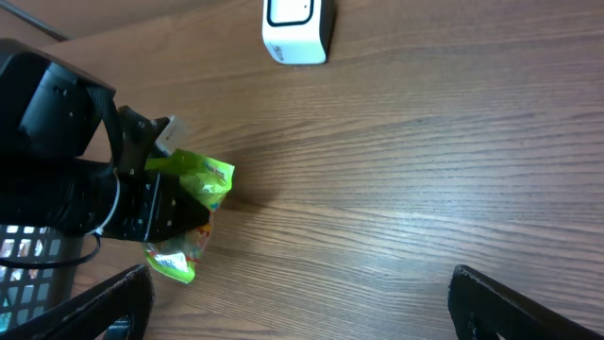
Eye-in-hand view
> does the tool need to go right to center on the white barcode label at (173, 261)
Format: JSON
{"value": false}
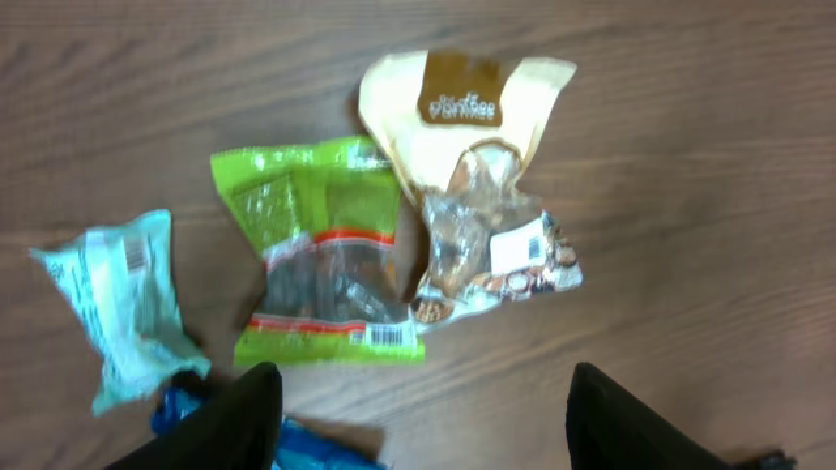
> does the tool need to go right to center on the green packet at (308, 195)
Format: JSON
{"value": false}
